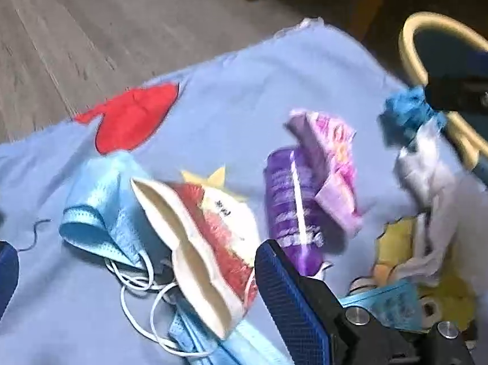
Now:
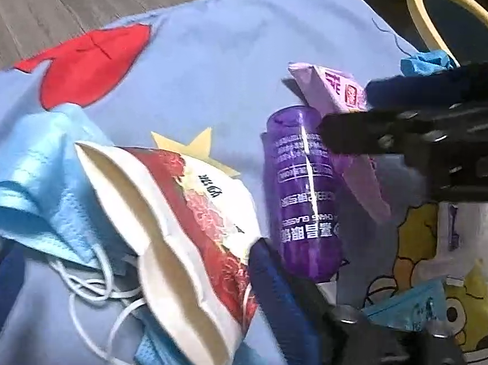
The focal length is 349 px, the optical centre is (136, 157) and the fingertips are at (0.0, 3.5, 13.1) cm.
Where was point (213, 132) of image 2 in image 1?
[226, 169]
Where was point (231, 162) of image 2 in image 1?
[239, 191]
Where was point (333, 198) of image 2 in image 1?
[315, 215]
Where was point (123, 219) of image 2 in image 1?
[162, 229]
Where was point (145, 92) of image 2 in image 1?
[175, 140]
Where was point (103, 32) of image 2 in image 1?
[141, 91]
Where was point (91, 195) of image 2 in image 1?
[140, 215]
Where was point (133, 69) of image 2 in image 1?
[165, 121]
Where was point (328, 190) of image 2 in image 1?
[312, 210]
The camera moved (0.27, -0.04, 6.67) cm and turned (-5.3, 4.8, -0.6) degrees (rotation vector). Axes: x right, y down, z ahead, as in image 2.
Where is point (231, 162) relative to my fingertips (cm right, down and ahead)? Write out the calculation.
Same point in image 1: (239, 191)
Lens distortion: too large to triangulate
Estimated depth ≈ 18.5 cm
Right of the camera ≈ 5.2 cm
Down from the camera ≈ 0.3 cm
Offset = (right, down, depth) − fingertips = (5.2, 0.3, 18.5) − (0.0, 3.5, 13.1) = (5.2, -3.2, 5.4) cm
If I closed now, would that point be between the fingertips? no
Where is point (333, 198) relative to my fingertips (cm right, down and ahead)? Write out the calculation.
Same point in image 1: (315, 215)
Lens distortion: noticeable, but triangulation still works here
With the camera's turn undone = (315, 215) rotated by (5.3, -4.8, 0.6) degrees = (277, 182)
Disparity in x = 277 − 333 = -56 px
Pixels from centre = 277 − 136 = 141 px
Depth = (focal length × move right − pixels from centre × move ahead) ÷ disparity = (349 × 0.27 − 141 × 6.67) ÷ (-56) = (94.23 − 940.47) ÷ (-56) = -846.24 ÷ (-56) = 15.1 cm
Right of the camera ≈ 9.6 cm
Down from the camera ≈ 2.0 cm
Offset = (right, down, depth) − fingertips = (9.6, 2.0, 15.1) − (0.0, 3.5, 13.1) = (9.6, -1.5, 2.0) cm
If I closed now, would that point be between the fingertips? no
